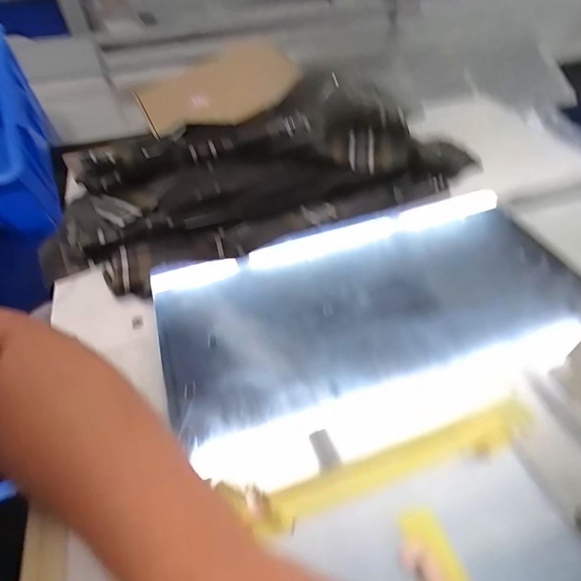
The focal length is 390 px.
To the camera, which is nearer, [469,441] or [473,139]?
[469,441]

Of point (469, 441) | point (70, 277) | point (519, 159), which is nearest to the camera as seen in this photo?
point (469, 441)

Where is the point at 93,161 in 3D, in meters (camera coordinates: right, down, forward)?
(-0.293, -0.192, 0.575)

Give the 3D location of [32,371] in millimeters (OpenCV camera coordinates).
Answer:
(-189, 59, 283)

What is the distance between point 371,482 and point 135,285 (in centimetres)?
31.9

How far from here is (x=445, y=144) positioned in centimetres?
65.5

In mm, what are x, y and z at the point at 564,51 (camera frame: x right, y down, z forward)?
(789, -689, 1115)

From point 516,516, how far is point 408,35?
1240mm

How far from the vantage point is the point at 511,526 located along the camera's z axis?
0.268m

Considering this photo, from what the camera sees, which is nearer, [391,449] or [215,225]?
[391,449]

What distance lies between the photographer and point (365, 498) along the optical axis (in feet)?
0.920

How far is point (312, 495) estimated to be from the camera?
11.06 inches

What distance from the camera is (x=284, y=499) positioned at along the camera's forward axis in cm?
27.8

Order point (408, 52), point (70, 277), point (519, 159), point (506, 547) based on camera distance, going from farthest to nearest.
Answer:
point (408, 52) > point (519, 159) > point (70, 277) > point (506, 547)

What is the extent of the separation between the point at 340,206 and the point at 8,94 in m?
0.756

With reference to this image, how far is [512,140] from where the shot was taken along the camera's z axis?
92.9 centimetres

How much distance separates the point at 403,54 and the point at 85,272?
113.5 cm

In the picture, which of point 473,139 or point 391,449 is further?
point 473,139

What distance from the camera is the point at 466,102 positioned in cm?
91.3

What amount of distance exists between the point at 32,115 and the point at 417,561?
1.065m

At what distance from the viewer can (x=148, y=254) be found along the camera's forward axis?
456 millimetres

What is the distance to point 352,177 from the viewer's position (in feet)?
1.750

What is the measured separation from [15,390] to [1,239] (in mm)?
654
